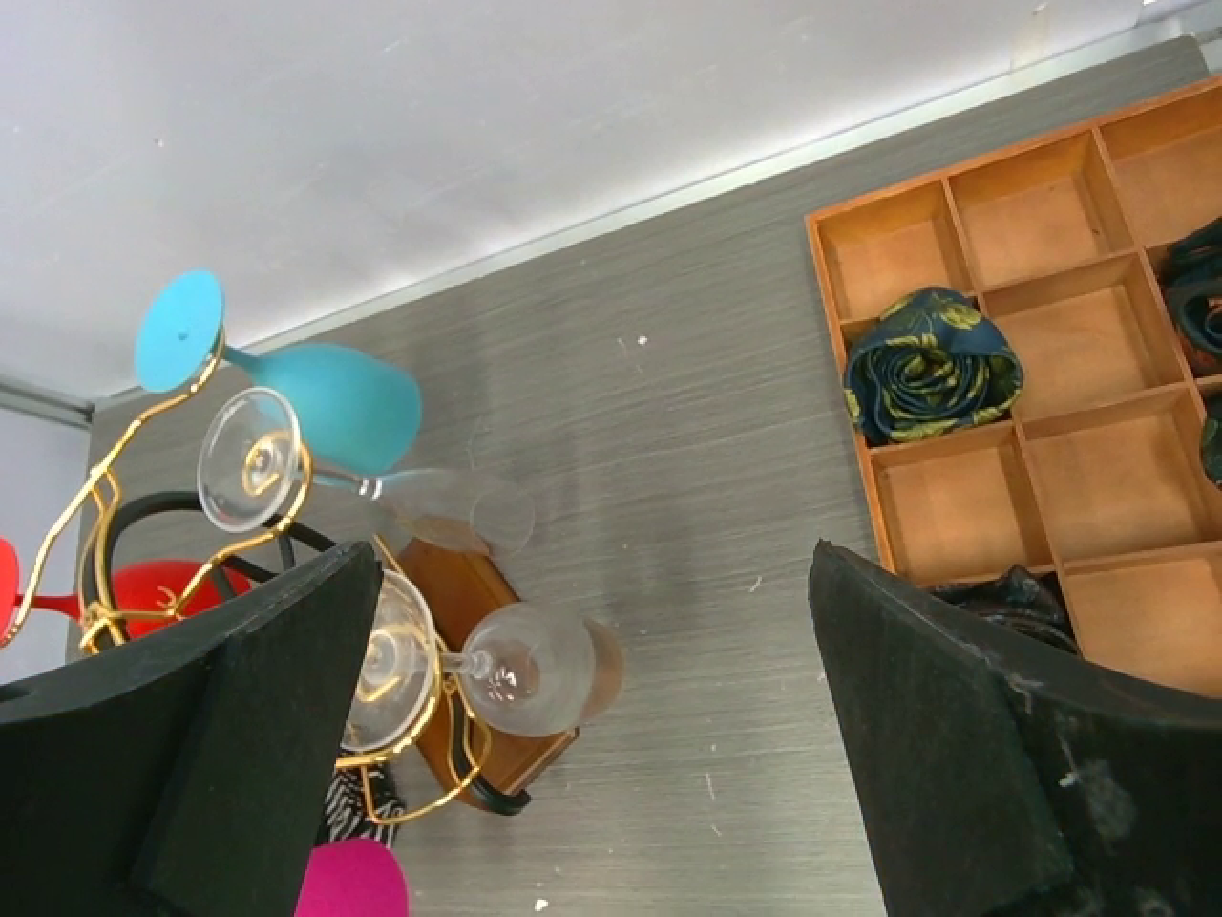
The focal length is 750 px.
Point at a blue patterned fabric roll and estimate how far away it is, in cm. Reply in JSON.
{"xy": [936, 371], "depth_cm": 45.5}
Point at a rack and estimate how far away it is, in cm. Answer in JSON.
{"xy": [1083, 488], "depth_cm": 43.8}
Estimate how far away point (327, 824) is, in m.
0.592
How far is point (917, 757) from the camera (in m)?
0.099
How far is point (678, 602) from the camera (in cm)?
53.3
